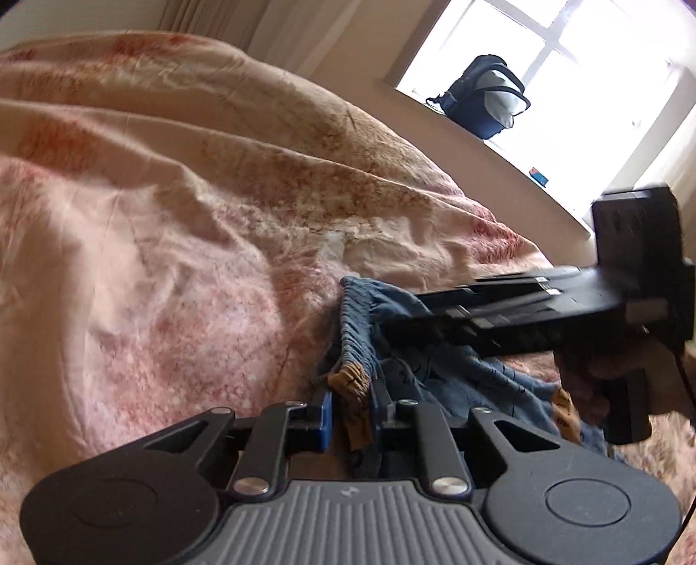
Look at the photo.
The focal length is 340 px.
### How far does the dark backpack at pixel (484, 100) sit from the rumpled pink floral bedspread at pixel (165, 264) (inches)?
64.5 inches

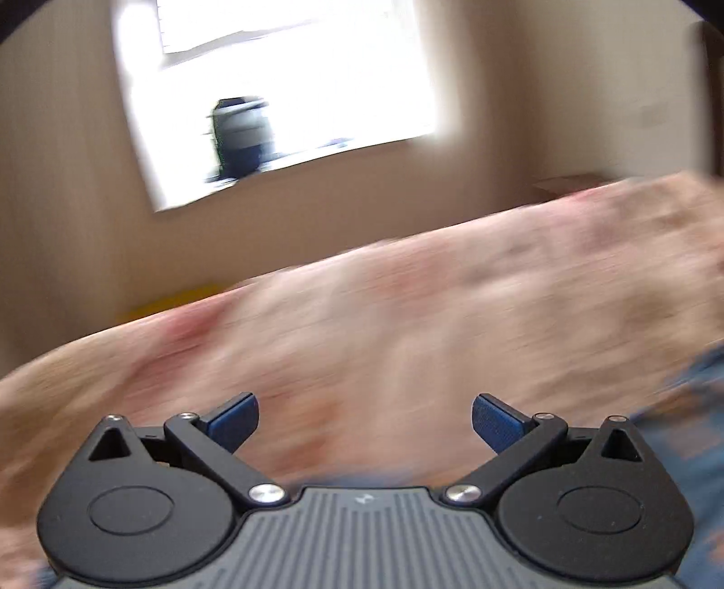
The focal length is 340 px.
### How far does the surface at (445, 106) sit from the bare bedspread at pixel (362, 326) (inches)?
54.9 inches

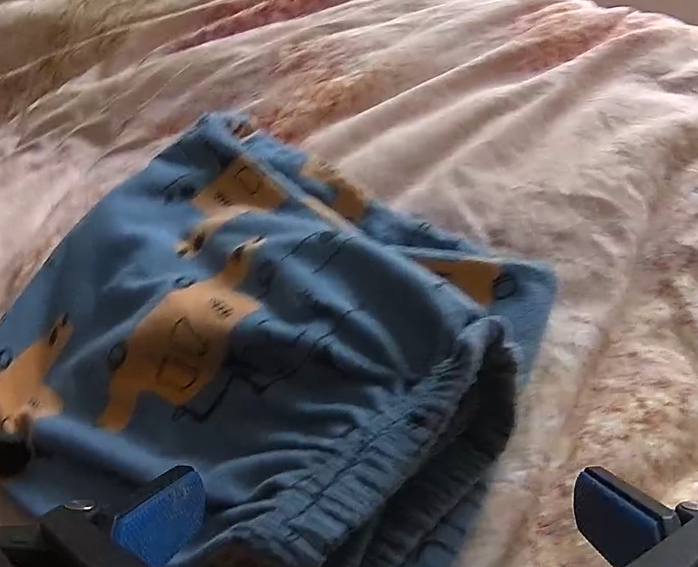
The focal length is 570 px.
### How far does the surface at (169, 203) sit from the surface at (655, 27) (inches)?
14.1 inches

